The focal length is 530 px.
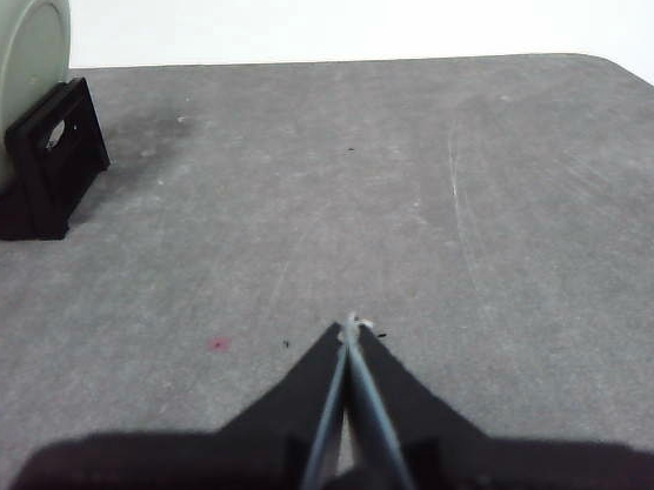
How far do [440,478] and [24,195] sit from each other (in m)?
0.381

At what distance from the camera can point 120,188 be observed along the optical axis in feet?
1.451

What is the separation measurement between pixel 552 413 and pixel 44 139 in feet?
1.161

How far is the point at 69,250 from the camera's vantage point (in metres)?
0.371

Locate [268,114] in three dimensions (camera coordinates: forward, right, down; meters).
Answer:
(0.571, -0.062, -0.141)

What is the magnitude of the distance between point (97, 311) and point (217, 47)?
19.38 inches

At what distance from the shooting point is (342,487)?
8.9 centimetres

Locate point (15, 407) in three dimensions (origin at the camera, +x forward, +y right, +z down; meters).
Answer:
(0.265, -0.149, 0.078)

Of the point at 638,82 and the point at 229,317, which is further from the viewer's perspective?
the point at 638,82

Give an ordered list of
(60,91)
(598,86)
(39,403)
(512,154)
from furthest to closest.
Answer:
(598,86)
(512,154)
(60,91)
(39,403)

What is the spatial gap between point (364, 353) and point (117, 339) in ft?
0.750

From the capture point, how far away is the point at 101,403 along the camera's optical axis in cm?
26.5

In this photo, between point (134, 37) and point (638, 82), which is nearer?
point (638, 82)

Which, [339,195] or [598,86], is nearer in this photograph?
[339,195]

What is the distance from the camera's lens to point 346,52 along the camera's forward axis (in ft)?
2.344

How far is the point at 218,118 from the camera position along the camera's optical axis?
1.852 feet

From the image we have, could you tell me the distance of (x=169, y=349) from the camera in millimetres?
292

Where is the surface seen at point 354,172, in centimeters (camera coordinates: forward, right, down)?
(45.6, 2.4, -6.3)

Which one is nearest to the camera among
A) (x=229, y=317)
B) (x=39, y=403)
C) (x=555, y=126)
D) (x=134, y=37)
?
(x=39, y=403)

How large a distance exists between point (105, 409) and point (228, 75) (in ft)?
1.688

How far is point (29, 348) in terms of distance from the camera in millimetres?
296

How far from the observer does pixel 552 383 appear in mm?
262

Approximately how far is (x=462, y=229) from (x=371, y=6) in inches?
16.87
